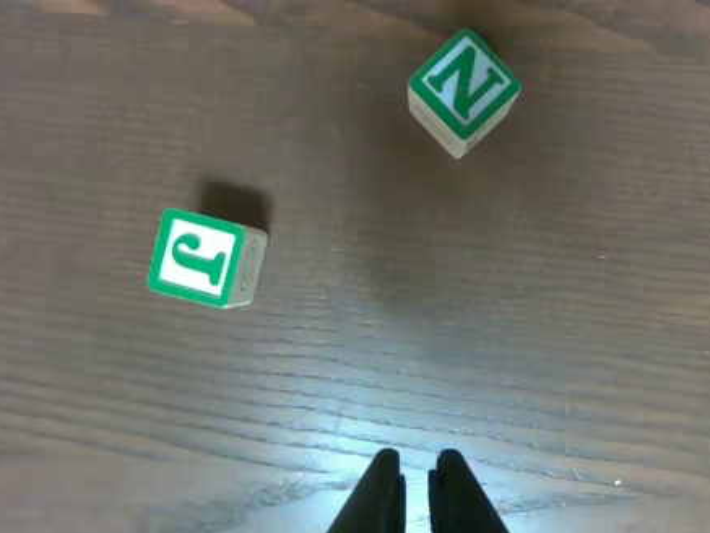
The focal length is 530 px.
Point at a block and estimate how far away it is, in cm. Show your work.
Pixel: (465, 88)
Endpoints: (428, 60), (494, 125)
Size in pixels = √((494 − 428)² + (125 − 60)²) = 93 px
True size ≈ 3.2 cm
Distance from the camera = focal length × true size / size in pixels = 530 × 3.2 / 93 = 18.2 cm
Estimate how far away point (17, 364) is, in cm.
21.8
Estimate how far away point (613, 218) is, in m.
0.21
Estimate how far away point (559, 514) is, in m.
0.22
